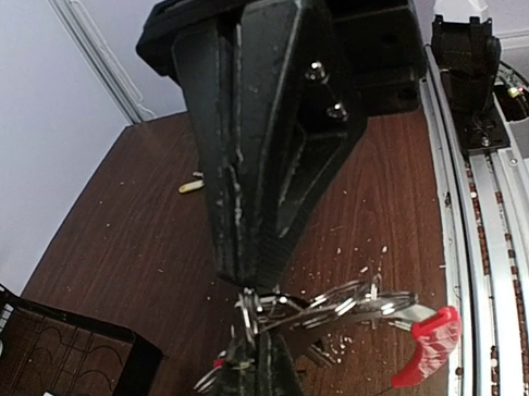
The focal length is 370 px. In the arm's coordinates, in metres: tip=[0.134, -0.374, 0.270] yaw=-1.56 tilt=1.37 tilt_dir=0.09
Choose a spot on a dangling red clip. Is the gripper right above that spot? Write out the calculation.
Dangling red clip: pixel (429, 347)
Going straight down, the gripper lands: below the image
Error right in the image ≈ 0.048 m
Error up in the image ≈ 0.001 m
Image right, in the arm's axes = (cos(yaw), sin(yaw)) = (cos(-1.56), sin(-1.56)) = (0.011, -1.000)
Image up, in the arm's axes = (-sin(yaw), cos(yaw)) = (1.000, 0.011)
Move = error right · image right + error up · image up = 0.048 · (0.011, -1.000) + 0.001 · (1.000, 0.011) = (0.002, -0.048) m
Goal = tip + move = (0.134, -0.374) + (0.002, -0.048) = (0.136, -0.422) m
Length of the move = √(0.002² + (-0.048)²) = 0.048 m
Lined up (within 0.02 m)? 0.048 ≥ 0.02, so no
